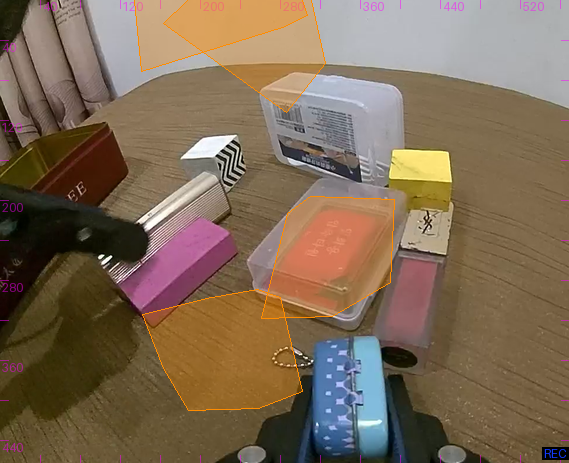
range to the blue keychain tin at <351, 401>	95 mm
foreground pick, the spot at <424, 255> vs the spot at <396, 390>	the spot at <396, 390>
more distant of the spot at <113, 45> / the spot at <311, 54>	the spot at <113, 45>
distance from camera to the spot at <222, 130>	349 mm
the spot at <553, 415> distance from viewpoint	97 mm
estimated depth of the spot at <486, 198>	197 mm
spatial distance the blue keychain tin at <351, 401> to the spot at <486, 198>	163 mm
